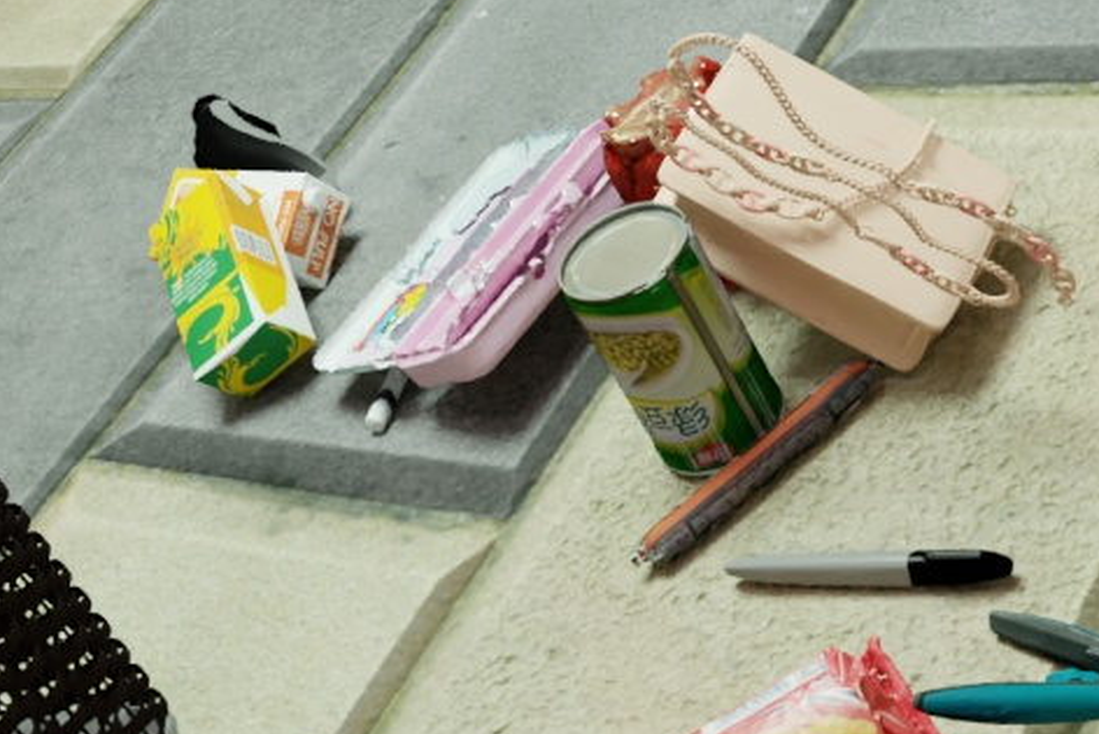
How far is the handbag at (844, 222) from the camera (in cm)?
96.8
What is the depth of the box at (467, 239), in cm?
117.1
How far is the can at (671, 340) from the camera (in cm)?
100.3
